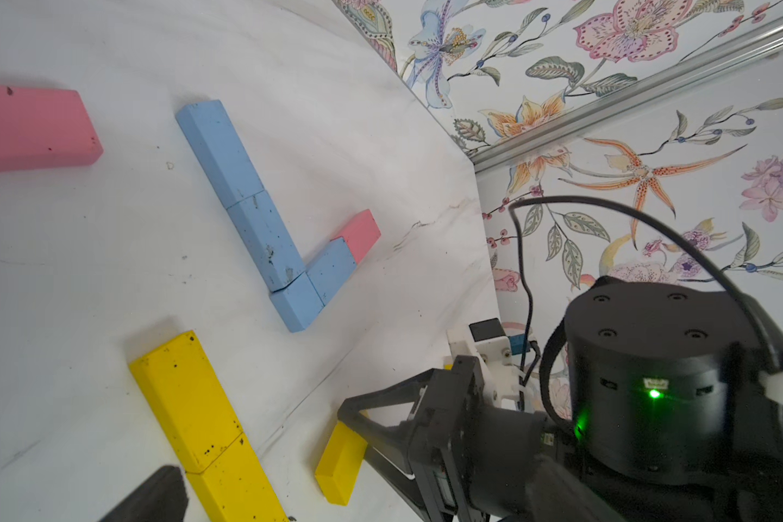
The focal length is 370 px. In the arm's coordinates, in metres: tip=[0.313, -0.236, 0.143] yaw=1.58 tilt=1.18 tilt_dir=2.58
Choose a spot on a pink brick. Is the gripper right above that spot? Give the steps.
Pink brick: at (361, 232)
Going straight down, the gripper lands at: (133, 474)
Offset right in the image ≈ 0.146 m
Offset up in the image ≈ 0.185 m
Image right, in the arm's axes = (cos(yaw), sin(yaw)) = (cos(1.58), sin(1.58)) = (-0.009, 1.000)
Image up, in the arm's axes = (-sin(yaw), cos(yaw)) = (-1.000, -0.009)
Move = offset right × image right + offset up × image up = 0.146 × (-0.009, 1.000) + 0.185 × (-1.000, -0.009) = (-0.186, 0.144) m
New position = tip + move = (0.313, -0.236) + (-0.186, 0.144) = (0.127, -0.092) m
Distance to move = √((-0.186)² + 0.144²) = 0.235 m
Lined up (within 0.02 m)? 0.235 ≥ 0.02, so no
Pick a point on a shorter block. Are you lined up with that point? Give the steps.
Shorter block: at (205, 121)
Going straight down, the gripper lands at: (133, 474)
Offset right in the image ≈ -0.011 m (as if seen from straight overhead; perspective puts the point's pixel right of the landing spot)
Offset up in the image ≈ 0.183 m
Image right, in the arm's axes = (cos(yaw), sin(yaw)) = (cos(1.58), sin(1.58)) = (-0.009, 1.000)
Image up, in the arm's axes = (-sin(yaw), cos(yaw)) = (-1.000, -0.009)
Move = offset right × image right + offset up × image up = -0.011 × (-0.009, 1.000) + 0.183 × (-1.000, -0.009) = (-0.183, -0.013) m
New position = tip + move = (0.313, -0.236) + (-0.183, -0.013) = (0.130, -0.249) m
Distance to move = √((-0.183)² + (-0.013)²) = 0.183 m
Lined up (within 0.02 m)? 0.183 ≥ 0.02, so no
